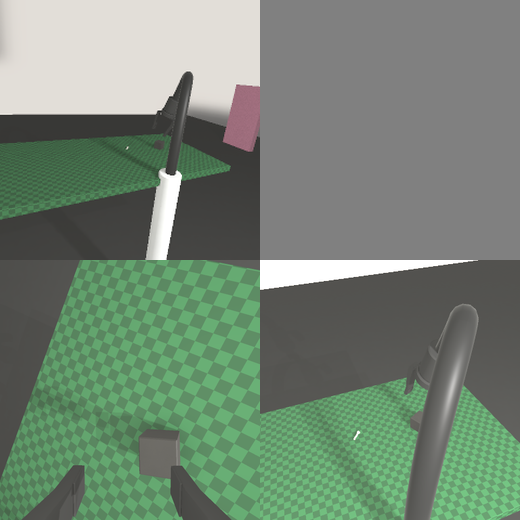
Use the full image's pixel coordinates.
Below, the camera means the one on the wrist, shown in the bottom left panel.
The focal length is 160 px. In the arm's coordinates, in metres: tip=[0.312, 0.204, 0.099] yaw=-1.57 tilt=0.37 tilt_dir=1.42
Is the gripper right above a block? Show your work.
Block: pixel (159, 452)
Going straight down, the gripper lands at: (144, 455)
Error right in the image ~ 0.016 m
Error up in the image ~ 0.006 m
Image right, in the arm's axes = (cos(yaw), sin(yaw)) = (cos(-1.57), sin(-1.57)) = (0.001, -1.000)
Image up, in the arm's axes = (-sin(yaw), cos(yaw)) = (1.000, 0.001)
Move = error right * image right + error up * image up = 0.016 * (0.001, -1.000) + 0.006 * (1.000, 0.001) = (0.006, -0.016) m
New position = tip + move = (0.312, 0.204) + (0.006, -0.016) = (0.318, 0.188) m
Distance to move = sqrt(0.006**2 + (-0.016)**2) = 0.017 m
Lined up (within 0.02 m)? 0.017 < 0.02, so yes
